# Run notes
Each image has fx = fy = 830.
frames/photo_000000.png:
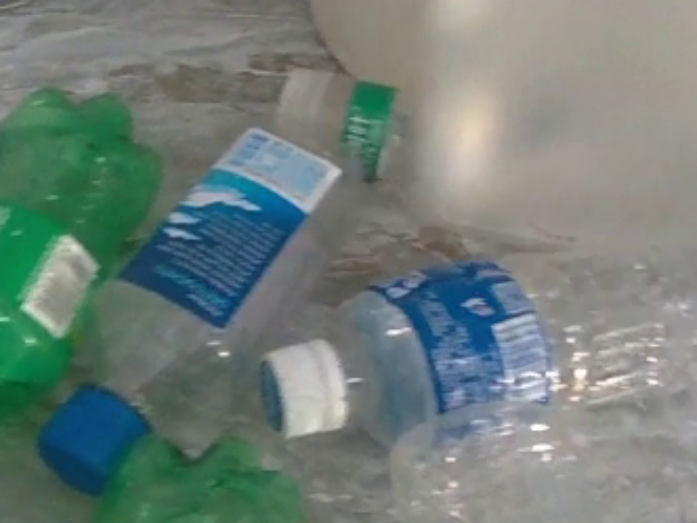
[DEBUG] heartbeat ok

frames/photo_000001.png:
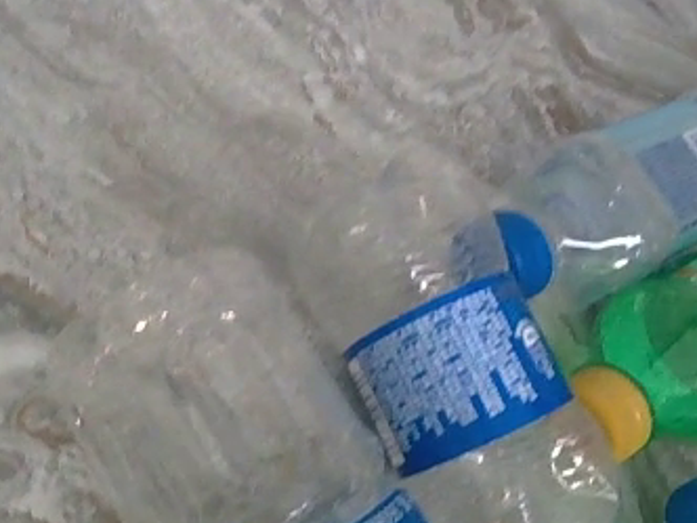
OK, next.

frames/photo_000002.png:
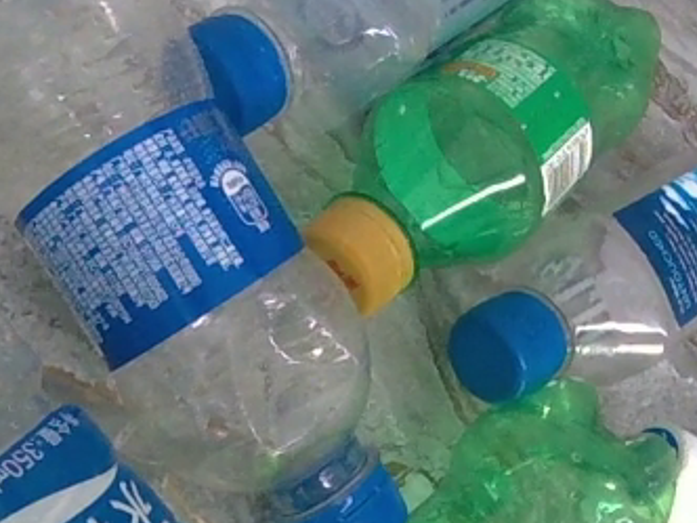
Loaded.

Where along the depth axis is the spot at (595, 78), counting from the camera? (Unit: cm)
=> 26.5 centimetres
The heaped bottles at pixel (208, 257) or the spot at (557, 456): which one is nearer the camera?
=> the heaped bottles at pixel (208, 257)
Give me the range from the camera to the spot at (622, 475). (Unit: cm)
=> 21.9 centimetres
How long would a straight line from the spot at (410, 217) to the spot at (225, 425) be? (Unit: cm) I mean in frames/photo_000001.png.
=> 9.0 centimetres
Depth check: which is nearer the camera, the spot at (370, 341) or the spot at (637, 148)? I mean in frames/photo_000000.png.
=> the spot at (370, 341)
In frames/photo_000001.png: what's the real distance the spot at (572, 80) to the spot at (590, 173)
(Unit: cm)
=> 13.1 centimetres
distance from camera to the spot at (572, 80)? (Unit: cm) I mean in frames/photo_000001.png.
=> 40.7 centimetres
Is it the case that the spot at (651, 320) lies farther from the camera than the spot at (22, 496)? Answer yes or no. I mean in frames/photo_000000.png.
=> yes
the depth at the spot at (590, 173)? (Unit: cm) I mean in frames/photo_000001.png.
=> 29.1 centimetres
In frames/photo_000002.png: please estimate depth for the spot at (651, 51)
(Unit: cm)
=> 28.6 centimetres
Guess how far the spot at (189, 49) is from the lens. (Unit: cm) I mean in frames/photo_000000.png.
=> 41.6 centimetres
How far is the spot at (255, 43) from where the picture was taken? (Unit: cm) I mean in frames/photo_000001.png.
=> 31.9 centimetres
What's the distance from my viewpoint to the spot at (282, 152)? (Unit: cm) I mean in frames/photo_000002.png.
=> 26.5 centimetres
